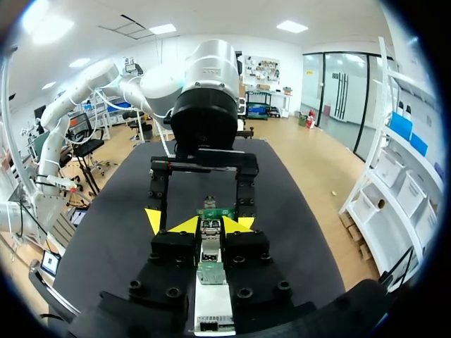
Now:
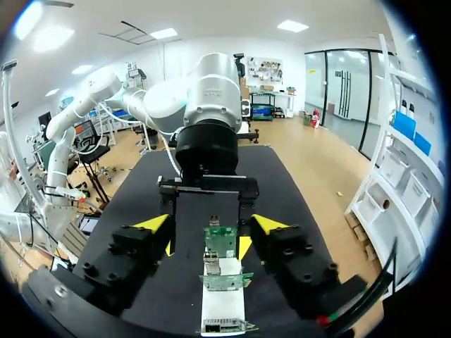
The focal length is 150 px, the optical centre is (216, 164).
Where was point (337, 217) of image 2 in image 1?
[332, 216]
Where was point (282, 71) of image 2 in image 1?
[280, 71]
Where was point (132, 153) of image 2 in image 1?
[125, 147]
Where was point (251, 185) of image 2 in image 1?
[251, 161]
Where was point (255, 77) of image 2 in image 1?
[252, 76]
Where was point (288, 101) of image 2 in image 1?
[284, 101]
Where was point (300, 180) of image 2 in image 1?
[294, 178]
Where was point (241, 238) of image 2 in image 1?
[240, 219]
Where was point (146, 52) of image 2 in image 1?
[144, 47]
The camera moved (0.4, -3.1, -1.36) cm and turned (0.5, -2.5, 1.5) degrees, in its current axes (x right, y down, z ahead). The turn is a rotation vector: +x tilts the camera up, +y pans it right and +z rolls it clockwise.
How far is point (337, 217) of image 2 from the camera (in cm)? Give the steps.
Match in image 1: (332, 216)
Lens distortion: too large to triangulate
Depth by eye ≈ 102.7 cm
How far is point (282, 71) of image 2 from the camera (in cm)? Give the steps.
Match in image 1: (280, 71)
Lens distortion: too large to triangulate
Depth by eye ≈ 335.5 cm
